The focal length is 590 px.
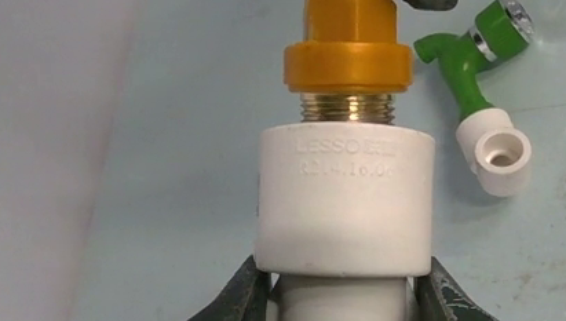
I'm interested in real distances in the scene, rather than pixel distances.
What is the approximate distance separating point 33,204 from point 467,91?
0.556 m

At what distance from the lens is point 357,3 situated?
0.116m

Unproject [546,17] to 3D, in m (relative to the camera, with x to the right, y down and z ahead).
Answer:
(0.188, -0.102, 0.407)

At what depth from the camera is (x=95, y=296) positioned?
2.336 ft

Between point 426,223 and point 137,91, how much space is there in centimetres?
72.5

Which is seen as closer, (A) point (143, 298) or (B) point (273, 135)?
(B) point (273, 135)

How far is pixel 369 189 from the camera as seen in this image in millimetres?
110

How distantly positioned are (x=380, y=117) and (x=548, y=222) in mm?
285

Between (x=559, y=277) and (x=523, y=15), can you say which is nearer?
(x=559, y=277)

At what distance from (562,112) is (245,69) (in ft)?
1.177

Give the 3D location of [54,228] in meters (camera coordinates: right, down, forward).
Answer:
(-0.276, 0.084, 0.760)

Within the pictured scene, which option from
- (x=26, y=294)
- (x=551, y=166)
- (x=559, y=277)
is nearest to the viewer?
(x=559, y=277)

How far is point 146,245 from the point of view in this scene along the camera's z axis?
26.44 inches

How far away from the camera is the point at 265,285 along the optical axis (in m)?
0.123

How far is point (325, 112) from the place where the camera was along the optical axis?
0.118 meters

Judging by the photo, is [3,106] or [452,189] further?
[3,106]

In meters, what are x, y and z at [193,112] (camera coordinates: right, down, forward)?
(-0.098, -0.053, 0.691)

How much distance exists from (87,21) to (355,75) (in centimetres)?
78.9

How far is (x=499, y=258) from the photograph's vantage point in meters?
0.372

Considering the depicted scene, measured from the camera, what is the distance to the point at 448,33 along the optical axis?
1.523 feet

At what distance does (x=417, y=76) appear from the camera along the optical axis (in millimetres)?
472

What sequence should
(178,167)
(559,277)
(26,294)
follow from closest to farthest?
1. (559,277)
2. (178,167)
3. (26,294)

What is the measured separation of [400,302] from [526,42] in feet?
1.091
